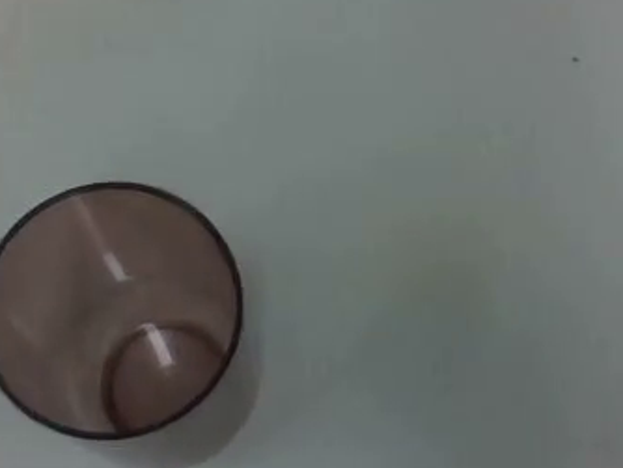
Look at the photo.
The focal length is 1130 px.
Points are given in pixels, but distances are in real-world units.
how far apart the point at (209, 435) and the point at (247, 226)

89 mm

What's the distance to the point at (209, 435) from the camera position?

345 mm

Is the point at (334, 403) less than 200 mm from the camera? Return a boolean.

false

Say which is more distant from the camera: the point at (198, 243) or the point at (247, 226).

the point at (247, 226)

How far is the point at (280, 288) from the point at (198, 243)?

88 mm

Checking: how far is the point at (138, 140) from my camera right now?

418 mm

